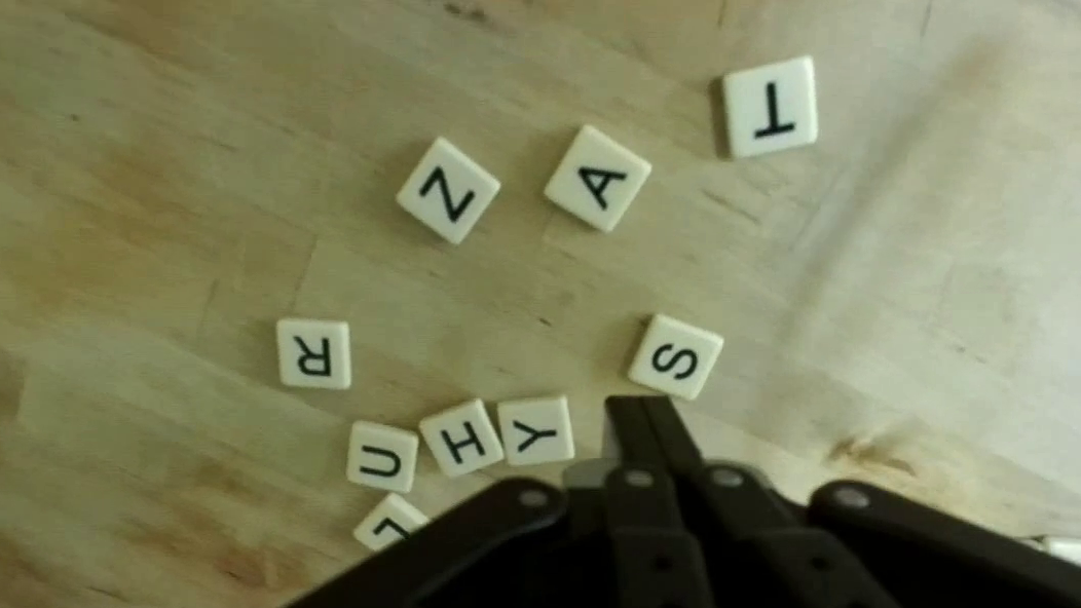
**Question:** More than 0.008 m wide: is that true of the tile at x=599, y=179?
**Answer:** Yep.

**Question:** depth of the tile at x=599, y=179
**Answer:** 6.9 in.

